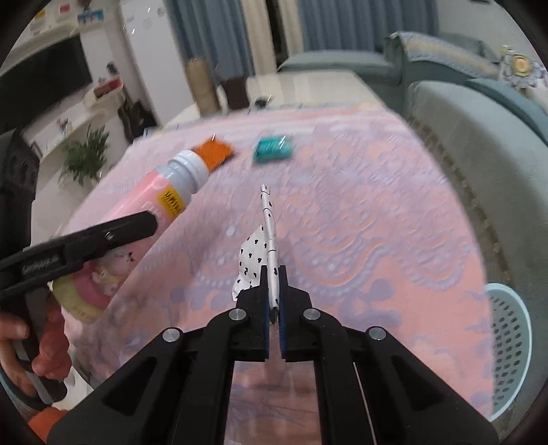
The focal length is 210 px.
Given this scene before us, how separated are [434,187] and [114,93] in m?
2.44

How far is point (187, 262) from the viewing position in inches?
7.91

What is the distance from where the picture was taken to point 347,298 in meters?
0.15

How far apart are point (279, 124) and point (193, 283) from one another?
0.33 meters

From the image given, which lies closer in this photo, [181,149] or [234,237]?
[234,237]

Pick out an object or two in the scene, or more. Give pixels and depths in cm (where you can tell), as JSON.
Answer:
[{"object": "grey-blue sofa", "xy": [480, 130]}, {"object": "light blue perforated basket", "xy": [510, 342]}, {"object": "tall tan cup", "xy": [202, 86], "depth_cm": 46.4}, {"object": "dark cup", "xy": [235, 91], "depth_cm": 48.4}, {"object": "bottle", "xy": [141, 195], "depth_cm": 14.0}]

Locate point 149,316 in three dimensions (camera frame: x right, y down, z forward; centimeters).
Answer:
(-11.9, 9.0, 16.4)

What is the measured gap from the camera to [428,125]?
648mm

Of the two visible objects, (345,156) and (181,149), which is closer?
(345,156)

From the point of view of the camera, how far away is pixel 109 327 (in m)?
0.16

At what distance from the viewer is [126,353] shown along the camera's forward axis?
13.6cm

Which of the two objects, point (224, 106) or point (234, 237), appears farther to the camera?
point (224, 106)

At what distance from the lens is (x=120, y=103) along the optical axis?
145.9 centimetres

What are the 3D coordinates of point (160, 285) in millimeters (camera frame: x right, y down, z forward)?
(-115, 64, 186)

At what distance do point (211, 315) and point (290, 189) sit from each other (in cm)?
16.1

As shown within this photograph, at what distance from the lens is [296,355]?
2.58 inches

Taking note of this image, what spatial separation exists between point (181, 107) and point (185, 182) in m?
2.24

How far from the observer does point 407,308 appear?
0.424ft
